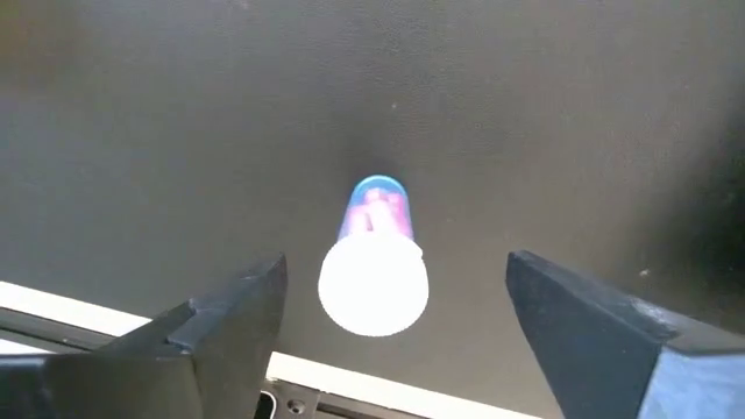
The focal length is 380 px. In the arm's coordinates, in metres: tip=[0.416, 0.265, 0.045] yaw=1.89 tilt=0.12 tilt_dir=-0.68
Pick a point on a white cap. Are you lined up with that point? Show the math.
White cap: pixel (374, 289)
Where the gripper would land: (410, 205)
Error right in the picture: about -0.007 m
Error up in the picture: about 0.011 m (as if seen from straight overhead; perspective puts the point's pixel below the landing spot)
Picture right, in the arm's axes = (cos(yaw), sin(yaw)) = (cos(1.89), sin(1.89)) = (-0.314, 0.949)
Picture up, in the arm's axes = (-sin(yaw), cos(yaw)) = (-0.949, -0.314)
Move = error right * picture right + error up * picture up = -0.007 * (-0.314, 0.949) + 0.011 * (-0.949, -0.314) = (-0.008, -0.010) m
New position = tip + move = (0.416, 0.265) + (-0.008, -0.010) = (0.408, 0.255) m
Distance to move = sqrt((-0.008)^2 + (-0.010)^2) = 0.013 m
Lined up (within 0.02 m)? 0.013 < 0.02, so yes
